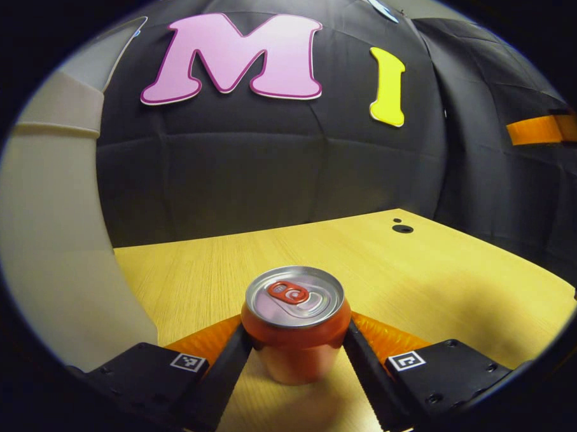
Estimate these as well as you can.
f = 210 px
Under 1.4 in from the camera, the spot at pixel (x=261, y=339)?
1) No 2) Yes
1
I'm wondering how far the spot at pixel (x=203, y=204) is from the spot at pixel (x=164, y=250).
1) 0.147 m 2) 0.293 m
1
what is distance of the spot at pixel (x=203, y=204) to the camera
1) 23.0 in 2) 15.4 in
2
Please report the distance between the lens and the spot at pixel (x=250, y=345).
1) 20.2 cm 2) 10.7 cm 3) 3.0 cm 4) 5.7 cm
2
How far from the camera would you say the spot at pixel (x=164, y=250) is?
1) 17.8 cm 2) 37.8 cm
2
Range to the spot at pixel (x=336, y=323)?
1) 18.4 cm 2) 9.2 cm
2
